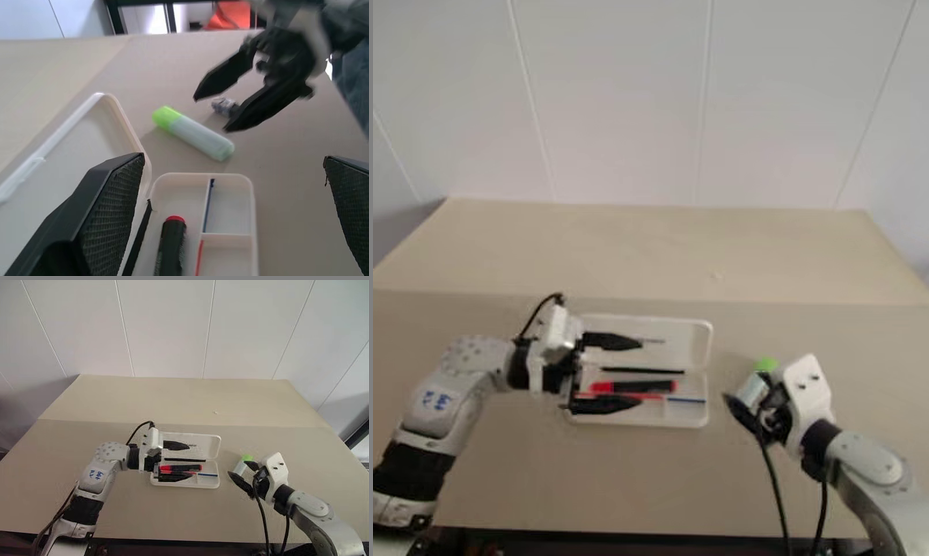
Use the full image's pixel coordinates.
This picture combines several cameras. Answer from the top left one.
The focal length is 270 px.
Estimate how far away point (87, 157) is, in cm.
16.8
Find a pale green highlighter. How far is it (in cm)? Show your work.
Location: (192, 131)
Opposite edges: (187, 143), (198, 123)
Span in pixels = sqrt((198 - 187)^2 + (143 - 123)^2) = 23 px
Real span ≈ 2.5 cm
Distance = focal length * real span / span in pixels = 270 * 2.5 / 23 = 29.3 cm
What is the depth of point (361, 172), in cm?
7.8
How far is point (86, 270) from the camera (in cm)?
6.1
